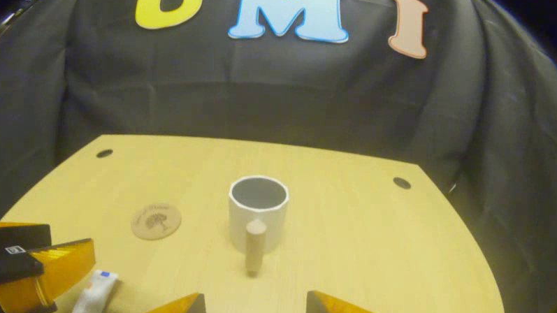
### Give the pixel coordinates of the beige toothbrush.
Not in the image

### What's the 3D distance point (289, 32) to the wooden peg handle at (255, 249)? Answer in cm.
64.7

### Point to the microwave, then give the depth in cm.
Can't see any microwave

